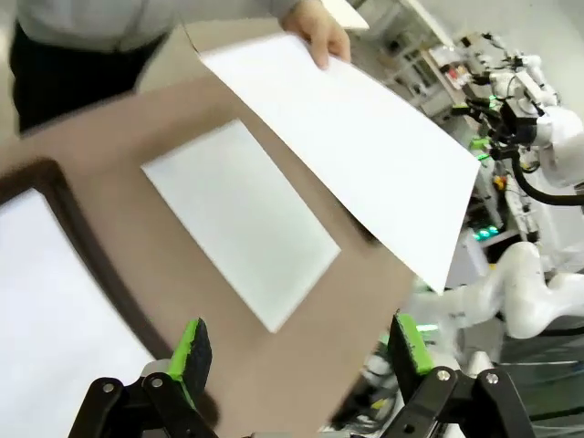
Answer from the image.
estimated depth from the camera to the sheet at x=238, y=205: 49 centimetres
